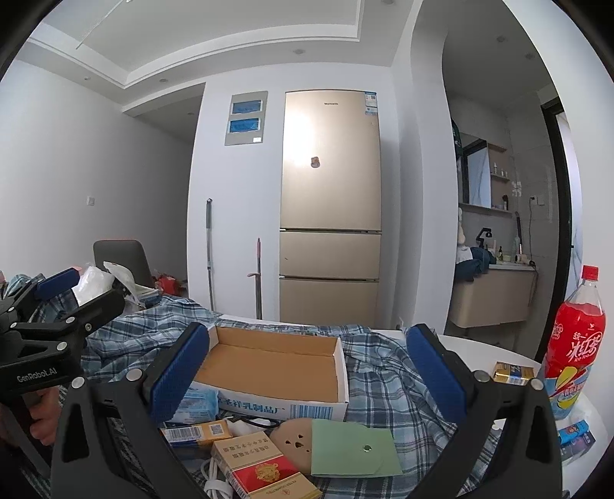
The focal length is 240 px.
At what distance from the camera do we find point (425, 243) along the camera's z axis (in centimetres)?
120.3

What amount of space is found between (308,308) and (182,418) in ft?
3.49

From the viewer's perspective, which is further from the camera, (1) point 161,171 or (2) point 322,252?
(1) point 161,171

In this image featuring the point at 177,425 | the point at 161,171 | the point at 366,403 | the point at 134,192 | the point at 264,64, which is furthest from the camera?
the point at 161,171

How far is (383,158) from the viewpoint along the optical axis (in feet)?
5.22

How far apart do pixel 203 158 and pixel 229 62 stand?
952 mm

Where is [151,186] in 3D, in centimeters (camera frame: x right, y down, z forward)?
(-212.9, -96.2, 265.4)

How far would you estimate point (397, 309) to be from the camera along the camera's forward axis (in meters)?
1.56

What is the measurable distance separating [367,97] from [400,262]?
3.673 feet

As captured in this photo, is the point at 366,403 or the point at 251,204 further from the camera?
the point at 251,204

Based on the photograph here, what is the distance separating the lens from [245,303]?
180.5cm

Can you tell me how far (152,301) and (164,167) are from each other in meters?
3.15

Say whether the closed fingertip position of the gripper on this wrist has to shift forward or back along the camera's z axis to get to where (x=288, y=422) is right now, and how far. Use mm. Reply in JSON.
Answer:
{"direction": "forward", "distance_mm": 88}

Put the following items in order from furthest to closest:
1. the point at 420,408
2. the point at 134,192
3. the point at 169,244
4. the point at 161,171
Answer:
the point at 169,244 → the point at 161,171 → the point at 134,192 → the point at 420,408

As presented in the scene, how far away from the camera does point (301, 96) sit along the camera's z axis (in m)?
1.11

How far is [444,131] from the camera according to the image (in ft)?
3.64

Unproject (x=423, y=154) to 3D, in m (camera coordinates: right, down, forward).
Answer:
(0.681, -0.586, 1.151)

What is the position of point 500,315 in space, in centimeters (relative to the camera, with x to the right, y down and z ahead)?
(132.4, 40.3, 116.0)

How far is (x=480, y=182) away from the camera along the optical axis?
156.7cm

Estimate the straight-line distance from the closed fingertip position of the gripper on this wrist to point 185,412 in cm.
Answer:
19.5

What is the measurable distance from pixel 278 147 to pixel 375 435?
71.01 inches

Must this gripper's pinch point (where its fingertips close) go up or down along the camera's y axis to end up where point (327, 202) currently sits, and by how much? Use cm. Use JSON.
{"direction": "up", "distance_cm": 30.6}

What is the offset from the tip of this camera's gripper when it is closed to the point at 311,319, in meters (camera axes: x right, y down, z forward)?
(0.026, 0.300, 1.107)

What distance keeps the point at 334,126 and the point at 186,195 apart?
3.19 meters

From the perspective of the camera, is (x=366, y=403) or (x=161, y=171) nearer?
(x=366, y=403)

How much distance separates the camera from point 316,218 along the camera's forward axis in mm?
1181

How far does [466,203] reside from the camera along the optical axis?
1491 mm
